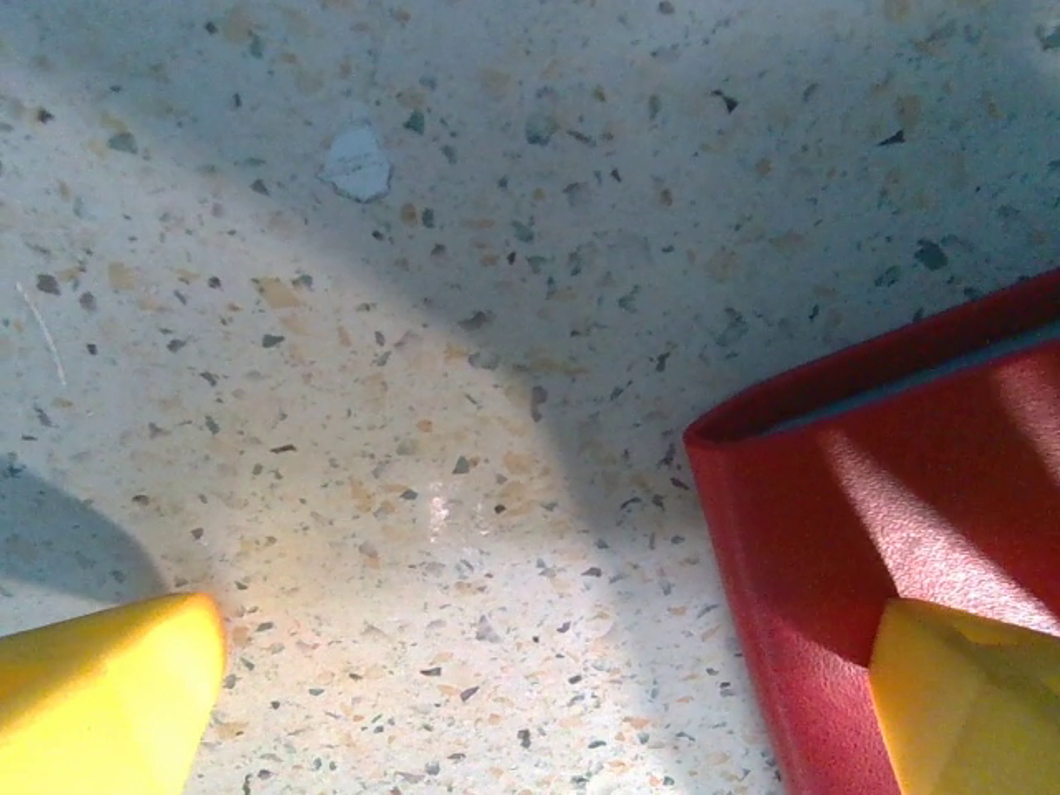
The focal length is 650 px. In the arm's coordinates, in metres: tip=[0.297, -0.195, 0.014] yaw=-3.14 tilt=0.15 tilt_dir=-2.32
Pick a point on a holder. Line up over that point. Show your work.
Holder: pixel (862, 497)
Spot straight below the gripper: (534, 604)
Offset right in the image ≈ 0.042 m
Offset up in the image ≈ 0.023 m
Image right, in the arm's axes = (cos(yaw), sin(yaw)) = (cos(-3.14), sin(-3.14)) = (-1.000, -0.002)
Image up, in the arm's axes = (-sin(yaw), cos(yaw)) = (0.002, -1.000)
Move = offset right × image right + offset up × image up = 0.042 × (-1.000, -0.002) + 0.023 × (0.002, -1.000) = (-0.042, -0.023) m
Target = tip + move = (0.297, -0.195) + (-0.042, -0.023) = (0.255, -0.218) m
Length of the move = √((-0.042)² + (-0.023)²) = 0.048 m
Lined up to begin with (within 0.02 m)? 0.048 ≥ 0.02, so no
